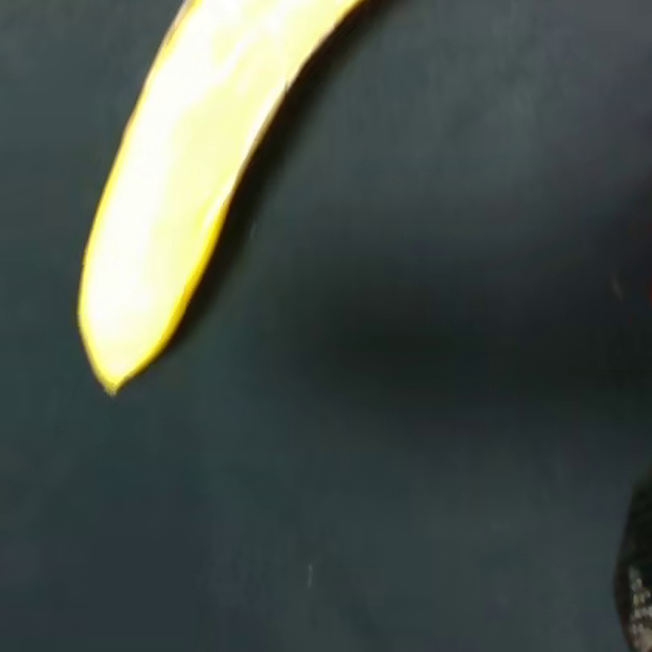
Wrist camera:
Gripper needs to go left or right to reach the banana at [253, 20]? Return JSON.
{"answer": "right"}
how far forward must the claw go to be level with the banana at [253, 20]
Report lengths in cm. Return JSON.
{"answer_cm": 14.2}
